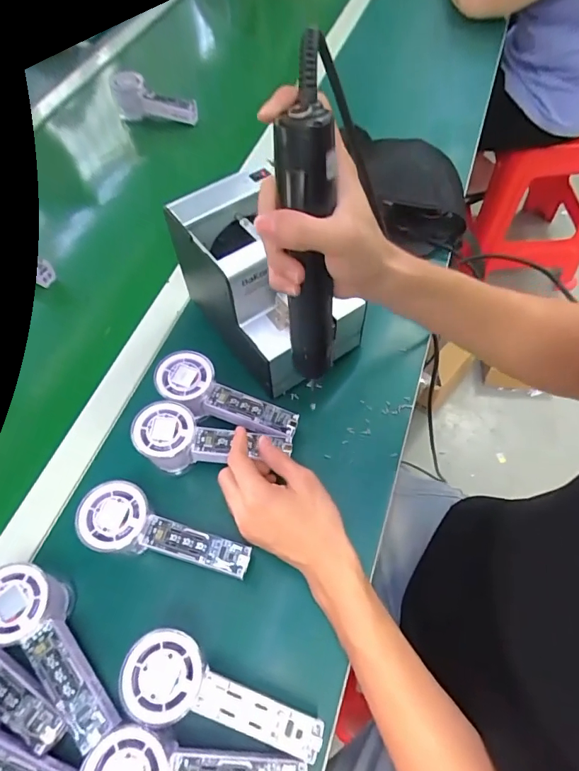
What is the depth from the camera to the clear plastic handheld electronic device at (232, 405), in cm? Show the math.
Edge pixels: (159, 363), (293, 437)
Real size across the view ≈ 15.5 cm
Apparent size = √((293 − 159)² + (437 − 363)²) = 153 px
Focal length ≈ 460 px
Depth = focal length × real size ÷ apparent size = 460 × 15.5 ÷ 153 = 46.6 cm
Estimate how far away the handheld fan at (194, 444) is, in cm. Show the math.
Edge pixels: (144, 408), (289, 455)
Real size across the view ≈ 14.8 cm
Apparent size = √((289 − 144)² + (455 − 408)²) = 152 px
Depth = focal length × real size ÷ apparent size = 460 × 14.8 ÷ 152 = 44.8 cm
